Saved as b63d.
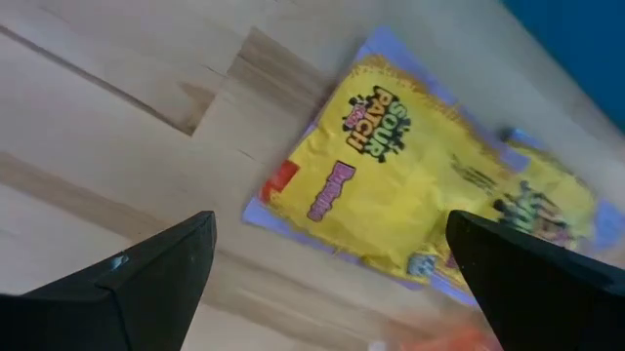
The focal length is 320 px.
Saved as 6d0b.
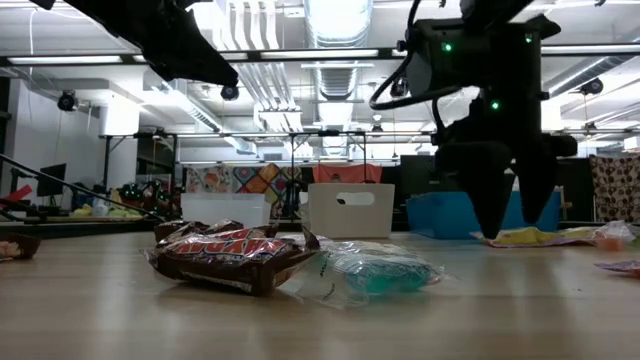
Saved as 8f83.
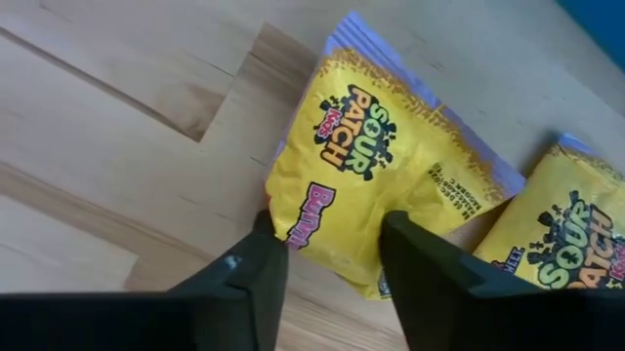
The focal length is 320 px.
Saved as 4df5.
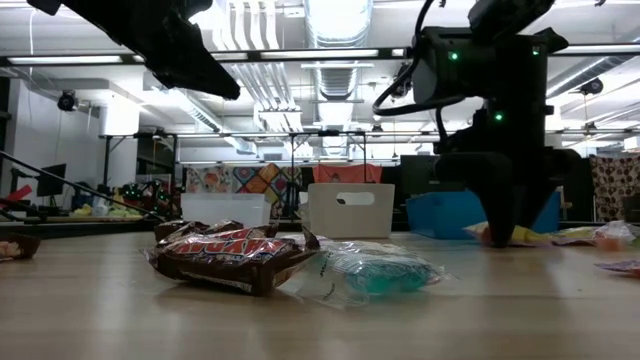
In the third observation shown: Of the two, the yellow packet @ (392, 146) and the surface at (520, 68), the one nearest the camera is the yellow packet @ (392, 146).
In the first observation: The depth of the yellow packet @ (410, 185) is 0.123 m.
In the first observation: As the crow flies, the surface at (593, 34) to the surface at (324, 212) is 0.110 m.
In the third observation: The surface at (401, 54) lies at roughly 0.106 m from the camera.
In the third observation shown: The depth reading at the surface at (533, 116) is 0.116 m.
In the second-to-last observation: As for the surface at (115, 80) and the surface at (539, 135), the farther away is the surface at (539, 135).
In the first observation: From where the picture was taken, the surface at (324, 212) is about 0.120 m away.
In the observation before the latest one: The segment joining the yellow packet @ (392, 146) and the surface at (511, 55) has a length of 0.061 m.
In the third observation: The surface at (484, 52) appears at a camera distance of 0.109 m.
